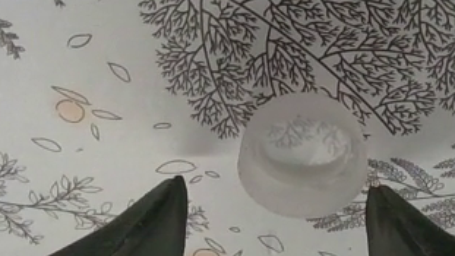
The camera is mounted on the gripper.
Question: Let's figure out how wide the small white bottle cap is.
Answer: 3.4 centimetres

